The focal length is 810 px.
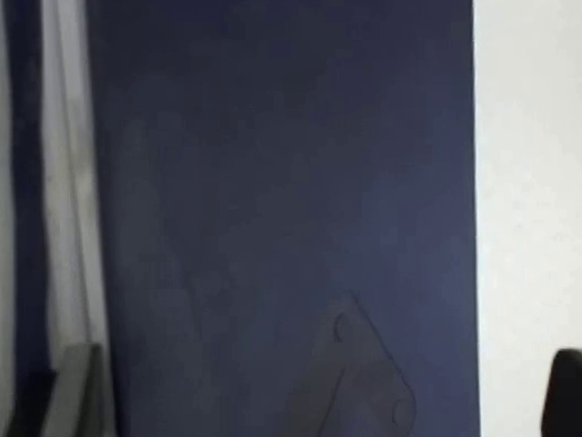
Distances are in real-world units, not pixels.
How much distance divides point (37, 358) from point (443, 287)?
119 mm

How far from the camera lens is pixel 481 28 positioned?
11.50 inches

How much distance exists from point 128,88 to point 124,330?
5.0 centimetres

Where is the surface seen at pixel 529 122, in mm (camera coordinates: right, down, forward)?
(85, -34, 318)

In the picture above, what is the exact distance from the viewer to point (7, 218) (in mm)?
161

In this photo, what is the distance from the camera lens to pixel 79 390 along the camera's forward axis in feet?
0.431

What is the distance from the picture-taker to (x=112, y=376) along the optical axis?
0.551 feet

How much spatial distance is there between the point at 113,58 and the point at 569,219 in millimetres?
231

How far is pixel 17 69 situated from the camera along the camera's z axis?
16.3 cm

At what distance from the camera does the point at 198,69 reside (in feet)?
0.577

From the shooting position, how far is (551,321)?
1.099 feet

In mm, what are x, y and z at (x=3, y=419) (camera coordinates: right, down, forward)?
(-59, 41, 160)

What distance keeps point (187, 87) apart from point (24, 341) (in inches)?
2.51

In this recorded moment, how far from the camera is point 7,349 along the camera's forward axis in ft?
0.526

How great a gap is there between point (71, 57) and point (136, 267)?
45mm

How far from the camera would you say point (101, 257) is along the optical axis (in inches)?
6.65

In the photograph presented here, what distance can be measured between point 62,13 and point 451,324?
13.7cm

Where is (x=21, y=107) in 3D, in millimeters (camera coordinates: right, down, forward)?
(-55, -23, 163)
